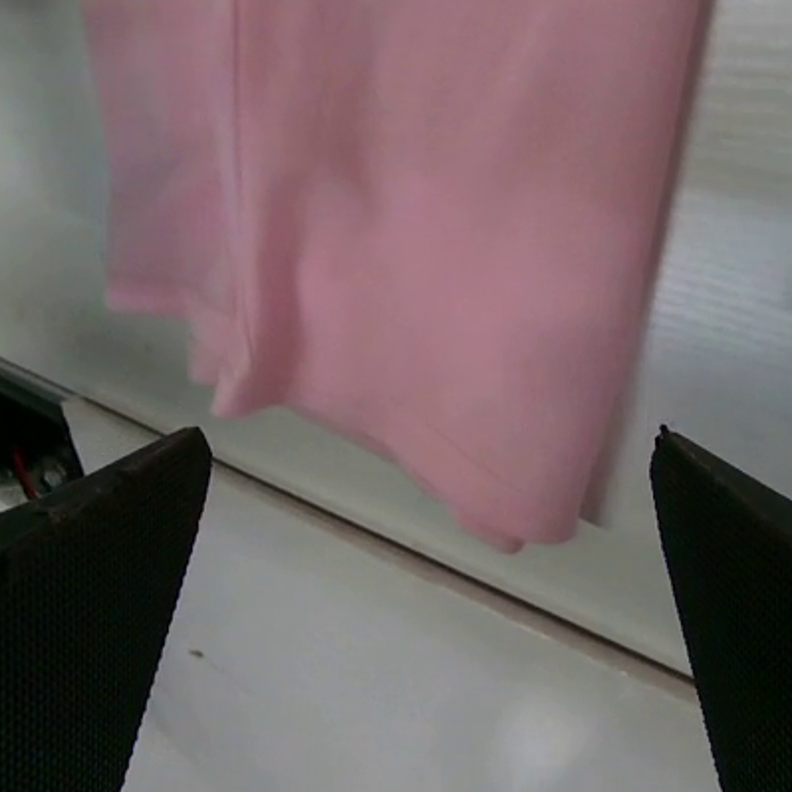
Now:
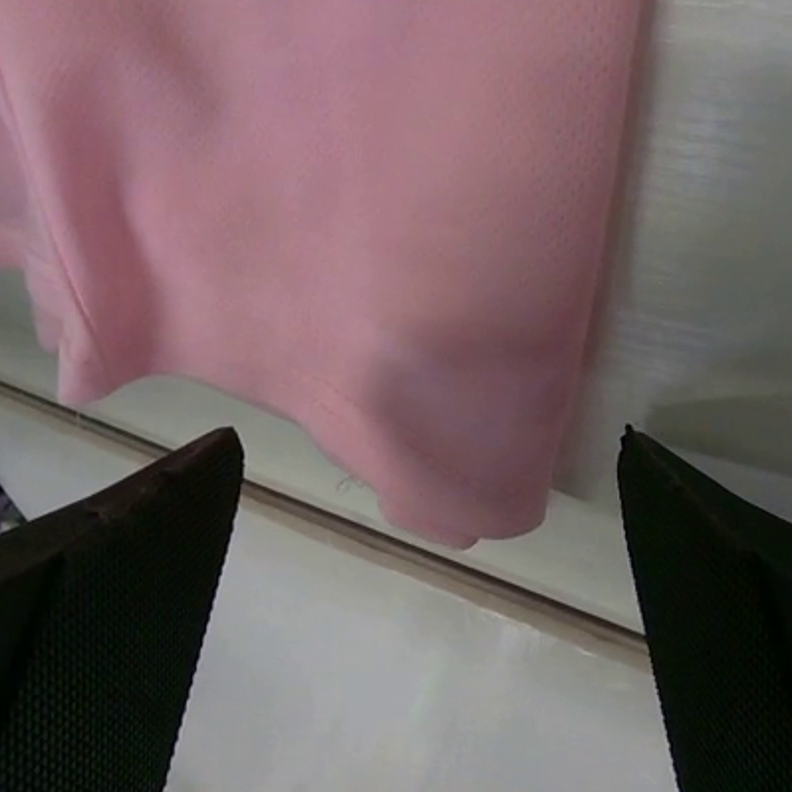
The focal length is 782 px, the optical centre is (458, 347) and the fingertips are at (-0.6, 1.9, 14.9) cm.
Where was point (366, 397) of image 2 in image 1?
[447, 425]
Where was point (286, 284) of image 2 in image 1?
[402, 334]
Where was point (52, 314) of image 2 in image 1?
[214, 351]
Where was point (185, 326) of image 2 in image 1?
[319, 364]
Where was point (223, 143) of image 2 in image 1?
[377, 233]
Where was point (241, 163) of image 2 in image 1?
[388, 248]
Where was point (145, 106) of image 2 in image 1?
[327, 205]
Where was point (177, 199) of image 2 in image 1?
[335, 270]
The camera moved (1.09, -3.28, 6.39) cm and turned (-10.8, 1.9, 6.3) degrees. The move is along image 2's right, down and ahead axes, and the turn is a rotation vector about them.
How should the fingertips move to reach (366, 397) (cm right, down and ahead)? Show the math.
Same point in image 1: (447, 425)
Lens distortion: small
With the camera's turn undone = (447, 425) rotated by (10.8, -1.9, -6.3) degrees = (422, 280)
Shift in y = 280 - 397 = -117 px
Pixels from centre = 280 - 347 = -67 px
Depth = (focal length * move down - pixels from centre * move ahead) / shift = (782 * (-3.28) - (-67) * 6.39) / (-117) = (-2564.96 - (-428.13)) / (-117) = -2136.83 / (-117) = 18.3 cm
Right of the camera = (x - centre x) * depth / focal length = (366 - 458) * 18.3 / 782 = -2.2 cm
Down from the camera = (y - centre y) * depth / focal length = (397 - 347) * 18.3 / 782 = 1.2 cm
Offset = (right, down, depth) - fingertips = (-2.2, 1.2, 18.3) - (-0.6, 1.9, 14.9) = (-1.6, -0.7, 3.4) cm
Between the fingers? no
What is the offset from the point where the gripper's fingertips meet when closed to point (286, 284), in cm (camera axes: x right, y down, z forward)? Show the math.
Same point in image 1: (402, 334)
Lens distortion: small
With the camera's turn undone = (402, 334) rotated by (10.8, -1.9, -6.3) degrees = (365, 192)
Shift in y = 192 - 284 = -92 px
Pixels from centre = 192 - 347 = -155 px
Depth = (focal length * move down - pixels from centre * move ahead) / shift = (782 * (-3.28) - (-155) * 6.39) / (-92) = (-2564.96 - (-990.45)) / (-92) = -1574.51 / (-92) = 17.1 cm
Right of the camera = (x - centre x) * depth / focal length = (286 - 458) * 17.1 / 782 = -3.8 cm
Down from the camera = (y - centre y) * depth / focal length = (284 - 347) * 17.1 / 782 = -1.4 cm
Offset = (right, down, depth) - fingertips = (-3.8, -1.4, 17.1) - (-0.6, 1.9, 14.9) = (-3.2, -3.3, 2.2) cm
Between the fingers? no
